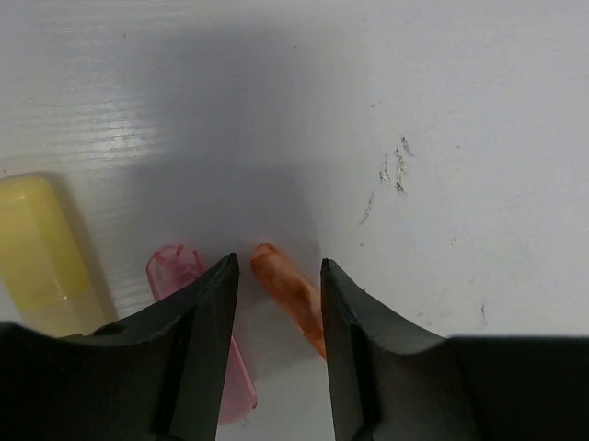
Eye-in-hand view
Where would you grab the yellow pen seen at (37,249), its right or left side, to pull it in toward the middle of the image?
right
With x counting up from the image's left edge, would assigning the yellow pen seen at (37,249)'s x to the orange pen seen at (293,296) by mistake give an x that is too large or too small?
too small
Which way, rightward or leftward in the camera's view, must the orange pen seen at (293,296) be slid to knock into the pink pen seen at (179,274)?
leftward
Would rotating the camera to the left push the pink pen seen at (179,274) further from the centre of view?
no
